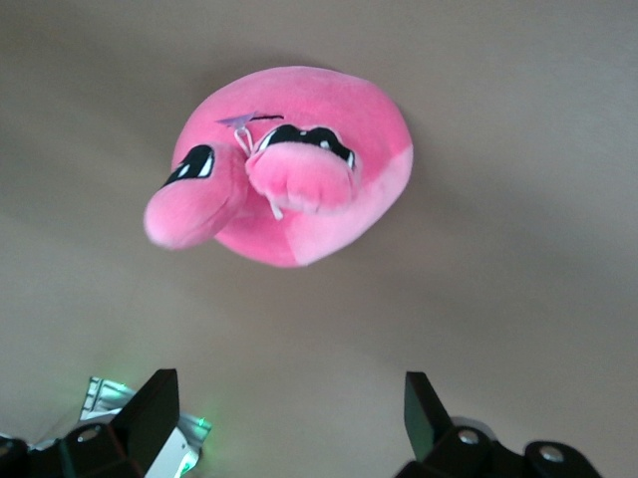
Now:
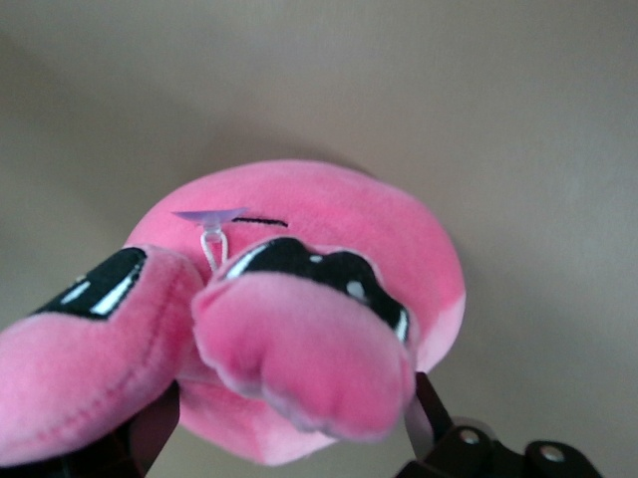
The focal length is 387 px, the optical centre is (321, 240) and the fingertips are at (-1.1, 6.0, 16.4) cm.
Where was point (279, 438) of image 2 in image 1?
[301, 241]
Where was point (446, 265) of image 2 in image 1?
[393, 127]
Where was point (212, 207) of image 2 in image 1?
[234, 114]
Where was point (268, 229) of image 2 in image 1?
[272, 122]
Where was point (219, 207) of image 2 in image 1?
[239, 113]
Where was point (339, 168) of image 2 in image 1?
[311, 69]
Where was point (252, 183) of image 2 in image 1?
[255, 93]
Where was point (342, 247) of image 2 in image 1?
[317, 125]
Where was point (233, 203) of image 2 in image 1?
[247, 109]
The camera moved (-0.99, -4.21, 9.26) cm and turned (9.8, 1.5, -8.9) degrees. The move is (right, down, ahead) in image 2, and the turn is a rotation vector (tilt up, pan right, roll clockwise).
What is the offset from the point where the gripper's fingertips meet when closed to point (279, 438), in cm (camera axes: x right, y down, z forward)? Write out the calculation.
Match in image 1: (301, 241)
Lens distortion: small
Corrected for the turn = (301, 241) rotated by (-9.8, -1.5, 8.9) degrees = (285, 304)
Disparity in y = 304 - 438 = -134 px
Pixels from centre = 304 - 240 = 64 px
Depth = (focal length * move down - pixels from centre * move ahead) / disparity = (387 * (-4.21) - 64 * 9.26) / (-134) = (-1629.27 - 592.64) / (-134) = -2221.91 / (-134) = 16.6 cm
Right of the camera = (x - centre x) * depth / focal length = (279 - 321) * 16.6 / 387 = -1.8 cm
Down from the camera = (y - centre y) * depth / focal length = (438 - 240) * 16.6 / 387 = 8.5 cm
From the fingertips = (right, down, depth) - fingertips = (-1.8, 8.5, 16.6) - (-1.1, 6.0, 16.4) = (-0.7, 2.5, 0.2) cm
If I closed now, would that point be between the fingertips? no
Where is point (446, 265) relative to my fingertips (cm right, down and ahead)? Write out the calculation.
Match in image 1: (393, 127)
Lens distortion: small
Corrected for the turn = (393, 127) rotated by (-9.8, -1.5, 8.9) degrees = (391, 207)
Disparity in y = 207 - 265 = -58 px
Pixels from centre = 207 - 240 = -33 px
Depth = (focal length * move down - pixels from centre * move ahead) / disparity = (387 * (-4.21) - (-33) * 9.26) / (-58) = (-1629.27 - (-305.58)) / (-58) = -1323.69 / (-58) = 22.8 cm
Right of the camera = (x - centre x) * depth / focal length = (446 - 321) * 22.8 / 387 = 7.4 cm
Down from the camera = (y - centre y) * depth / focal length = (265 - 240) * 22.8 / 387 = 1.5 cm
From the fingertips = (right, down, depth) - fingertips = (7.4, 1.5, 22.8) - (-1.1, 6.0, 16.4) = (8.5, -4.5, 6.4) cm
If I closed now, would that point be between the fingertips? no
